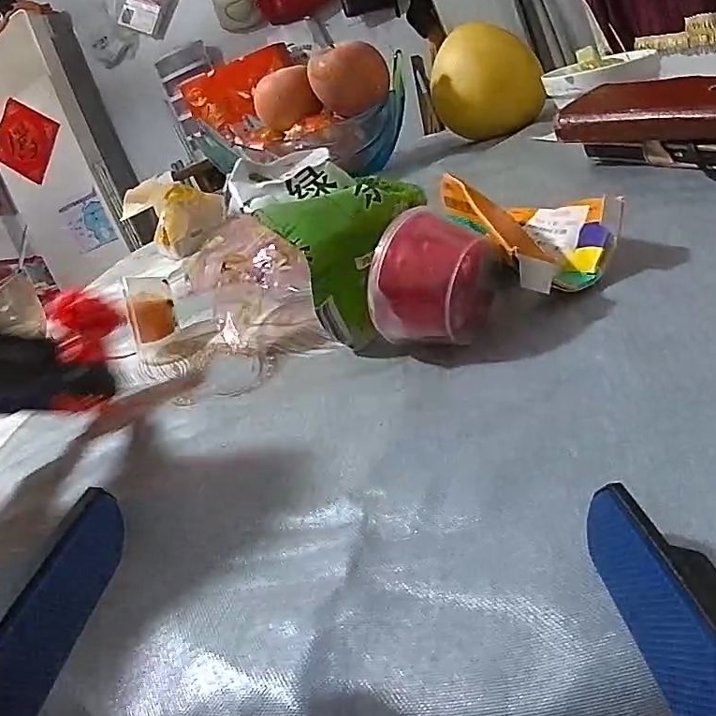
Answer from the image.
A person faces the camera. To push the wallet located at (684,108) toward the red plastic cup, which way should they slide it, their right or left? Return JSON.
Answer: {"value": "right"}
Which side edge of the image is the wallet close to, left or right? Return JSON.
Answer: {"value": "right"}
